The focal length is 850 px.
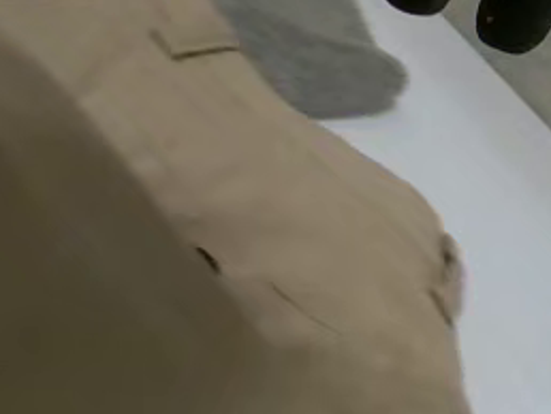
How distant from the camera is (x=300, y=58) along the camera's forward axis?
491 millimetres

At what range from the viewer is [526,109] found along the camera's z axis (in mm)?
768

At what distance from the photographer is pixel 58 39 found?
0.34 meters

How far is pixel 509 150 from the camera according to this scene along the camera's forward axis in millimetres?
630

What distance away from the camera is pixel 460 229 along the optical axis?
17.86 inches

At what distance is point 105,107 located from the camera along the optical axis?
31.9 cm
